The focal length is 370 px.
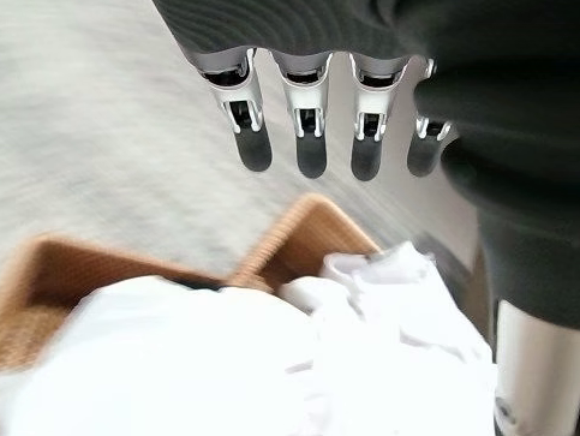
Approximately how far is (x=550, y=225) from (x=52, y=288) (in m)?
0.428

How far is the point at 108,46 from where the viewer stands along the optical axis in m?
0.688

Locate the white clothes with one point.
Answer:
[240,410]

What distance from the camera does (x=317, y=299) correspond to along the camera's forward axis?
1.044 feet

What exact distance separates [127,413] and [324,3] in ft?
0.641

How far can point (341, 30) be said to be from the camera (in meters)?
0.080

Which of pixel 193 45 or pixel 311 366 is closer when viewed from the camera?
pixel 193 45

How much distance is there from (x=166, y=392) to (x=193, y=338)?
33mm

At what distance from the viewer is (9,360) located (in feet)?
1.192

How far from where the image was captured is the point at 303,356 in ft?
0.854

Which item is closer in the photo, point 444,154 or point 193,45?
point 444,154

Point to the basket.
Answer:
[36, 288]

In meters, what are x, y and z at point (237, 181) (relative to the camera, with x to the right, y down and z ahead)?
(-0.091, -0.062, 0.684)

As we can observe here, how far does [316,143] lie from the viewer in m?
0.179

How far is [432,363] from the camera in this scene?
292 mm

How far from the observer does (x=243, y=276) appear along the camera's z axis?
32.6 cm

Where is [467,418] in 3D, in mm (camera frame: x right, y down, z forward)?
(134, 152, 257)

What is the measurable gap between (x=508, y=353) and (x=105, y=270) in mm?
374
